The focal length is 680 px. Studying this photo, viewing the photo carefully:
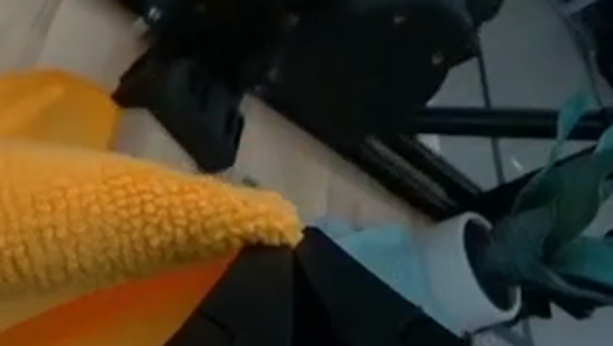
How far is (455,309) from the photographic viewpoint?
0.61m

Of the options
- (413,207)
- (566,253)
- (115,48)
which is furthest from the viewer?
(413,207)

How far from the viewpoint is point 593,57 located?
193.36 inches

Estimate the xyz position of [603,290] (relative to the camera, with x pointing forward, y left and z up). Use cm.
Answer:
(57.0, -23.6, -9.4)

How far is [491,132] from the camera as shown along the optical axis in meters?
0.61

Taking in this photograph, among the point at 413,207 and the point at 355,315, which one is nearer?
the point at 355,315

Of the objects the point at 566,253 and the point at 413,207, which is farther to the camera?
the point at 413,207

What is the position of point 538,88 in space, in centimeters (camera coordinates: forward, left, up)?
(404.2, -133.3, 49.2)

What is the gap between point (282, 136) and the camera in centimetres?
59.6

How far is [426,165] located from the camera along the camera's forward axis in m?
0.73

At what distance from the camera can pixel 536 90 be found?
3.99 meters

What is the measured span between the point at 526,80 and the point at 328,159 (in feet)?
11.67

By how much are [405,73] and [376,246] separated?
0.29 metres

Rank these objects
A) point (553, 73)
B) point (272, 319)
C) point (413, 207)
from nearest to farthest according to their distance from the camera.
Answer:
point (272, 319)
point (413, 207)
point (553, 73)

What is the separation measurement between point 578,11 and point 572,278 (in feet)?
16.18

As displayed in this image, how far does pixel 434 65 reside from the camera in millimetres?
276

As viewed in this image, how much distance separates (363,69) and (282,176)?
0.30 meters

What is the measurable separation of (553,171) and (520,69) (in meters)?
3.56

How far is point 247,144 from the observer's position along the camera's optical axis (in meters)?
0.55

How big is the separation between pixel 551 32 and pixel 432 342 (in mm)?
5042

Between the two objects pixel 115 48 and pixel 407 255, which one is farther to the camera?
pixel 407 255

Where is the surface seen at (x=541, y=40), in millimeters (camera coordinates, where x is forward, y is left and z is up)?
(4495, -1501, 858)

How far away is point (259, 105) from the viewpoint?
589 millimetres
